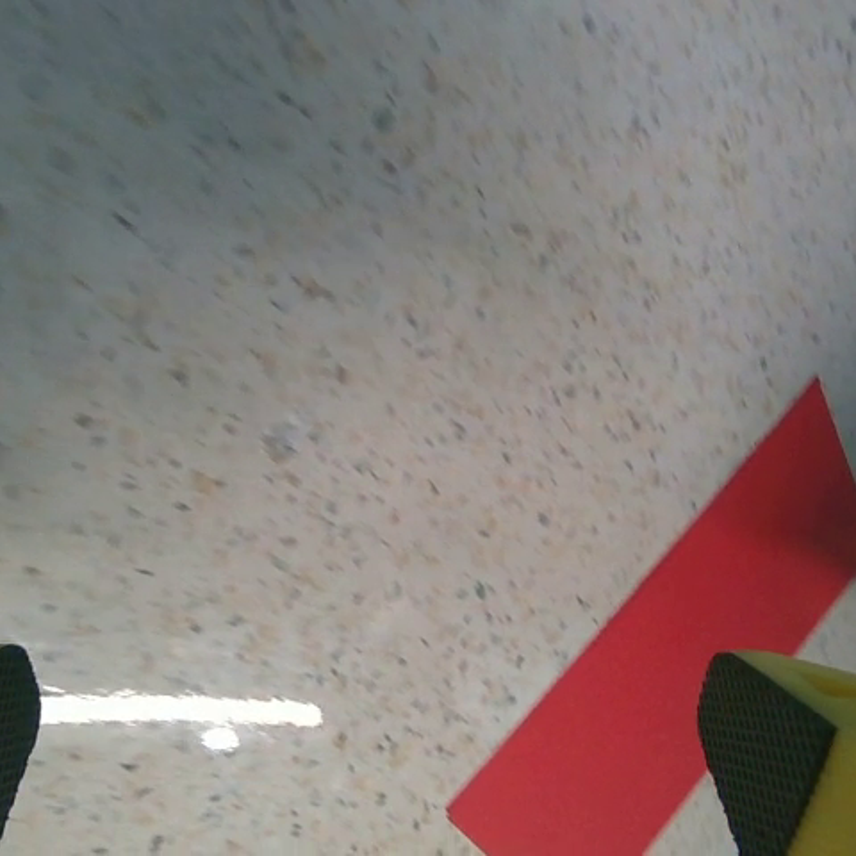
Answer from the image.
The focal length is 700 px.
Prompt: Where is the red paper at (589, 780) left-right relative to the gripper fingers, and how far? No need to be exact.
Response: 7cm right.

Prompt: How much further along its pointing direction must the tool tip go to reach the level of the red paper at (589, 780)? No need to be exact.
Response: 8cm.

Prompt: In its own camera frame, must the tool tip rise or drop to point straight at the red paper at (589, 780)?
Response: Down.

